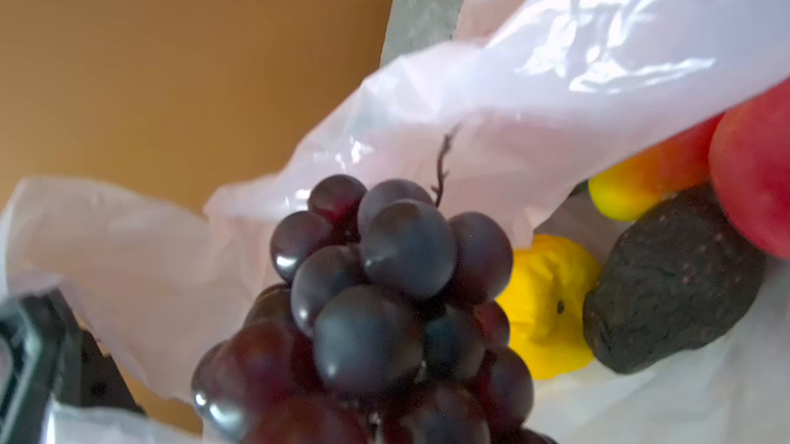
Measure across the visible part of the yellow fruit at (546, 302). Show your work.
Real span ≈ 7.0 cm
Edge pixels: (541, 378), (552, 236)
Apparent span = sqrt((552 - 541)^2 + (378 - 236)^2) = 142 px
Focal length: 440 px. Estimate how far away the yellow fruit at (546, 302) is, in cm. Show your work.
Distance = focal length * real span / apparent span = 440 * 7.0 / 142 = 21.7 cm
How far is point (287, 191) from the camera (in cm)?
17.6
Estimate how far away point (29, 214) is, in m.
0.146
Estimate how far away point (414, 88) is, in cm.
13.9
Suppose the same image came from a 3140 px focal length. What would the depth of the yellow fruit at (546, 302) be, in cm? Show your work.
Distance = focal length * real span / apparent span = 3140 * 7.0 / 142 = 154.8 cm
